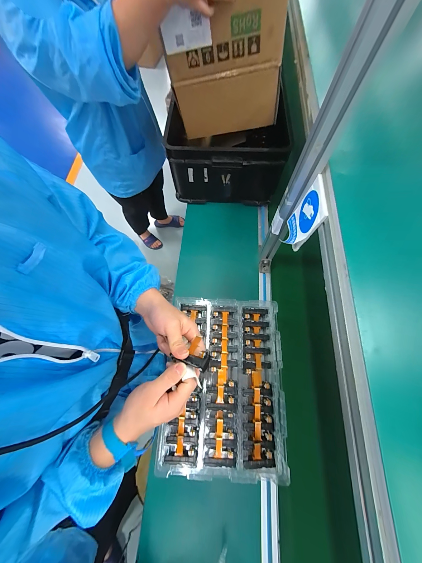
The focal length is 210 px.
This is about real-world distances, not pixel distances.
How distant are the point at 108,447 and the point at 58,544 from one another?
0.490 meters

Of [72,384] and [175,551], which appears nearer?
[72,384]

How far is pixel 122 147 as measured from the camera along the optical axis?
814 millimetres

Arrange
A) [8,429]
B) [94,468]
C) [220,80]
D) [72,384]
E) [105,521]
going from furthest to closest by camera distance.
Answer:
[105,521] → [220,80] → [94,468] → [72,384] → [8,429]

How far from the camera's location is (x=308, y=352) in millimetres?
759

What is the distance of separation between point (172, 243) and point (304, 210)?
147.6cm

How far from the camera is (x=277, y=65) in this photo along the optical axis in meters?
0.537

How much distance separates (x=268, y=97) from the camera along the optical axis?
0.597 meters

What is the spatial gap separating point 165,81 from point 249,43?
1762 mm

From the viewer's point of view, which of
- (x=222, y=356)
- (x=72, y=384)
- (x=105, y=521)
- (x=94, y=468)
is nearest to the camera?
(x=72, y=384)

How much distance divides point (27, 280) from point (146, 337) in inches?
10.65

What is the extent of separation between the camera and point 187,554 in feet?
1.698

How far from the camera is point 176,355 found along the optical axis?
0.331m

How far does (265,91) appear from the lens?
58.5 cm

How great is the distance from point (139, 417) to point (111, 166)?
3.213 ft

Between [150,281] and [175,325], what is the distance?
0.111m

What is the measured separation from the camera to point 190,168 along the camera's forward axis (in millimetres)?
749

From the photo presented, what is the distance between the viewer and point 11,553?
0.234 m

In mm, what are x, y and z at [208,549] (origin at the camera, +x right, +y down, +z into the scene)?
(-6, 686, 530)

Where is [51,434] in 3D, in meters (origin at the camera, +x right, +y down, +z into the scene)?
(-0.169, 0.162, 0.219)

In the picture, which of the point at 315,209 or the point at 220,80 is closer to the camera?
the point at 315,209

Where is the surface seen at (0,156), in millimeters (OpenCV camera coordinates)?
(-204, -121, 200)
